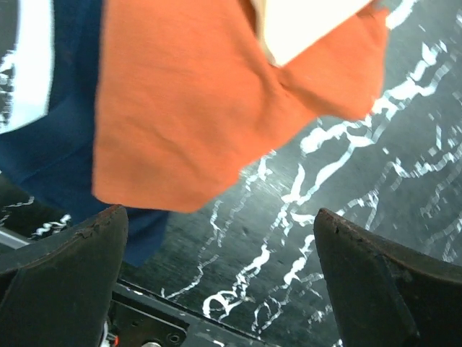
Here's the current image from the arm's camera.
the orange cloth at <199, 106> lateral offset from the gripper axis:
Left by 1.2 cm
the orange cloth at <199, 106> along-axis distance ahead of gripper:
6.2 cm
